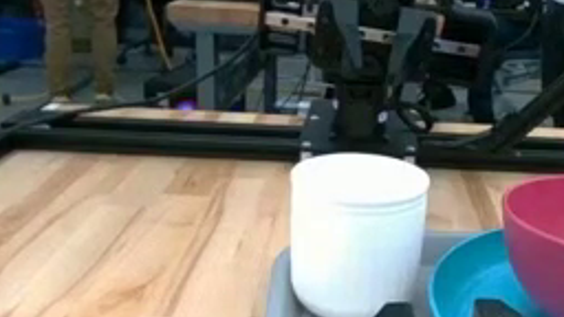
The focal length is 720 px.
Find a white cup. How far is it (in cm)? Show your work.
Position in the image: (360, 190)
Edge pixels: (291, 239), (421, 239)
Size in the image = 421 - 291 = 130 px
Physical size ~ 8.1 cm
Depth = focal length * physical size / size in the image = 720 * 8.1 / 130 = 44.9 cm
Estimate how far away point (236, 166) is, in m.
0.736
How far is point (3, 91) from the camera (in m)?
3.971
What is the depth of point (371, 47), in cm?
57.2
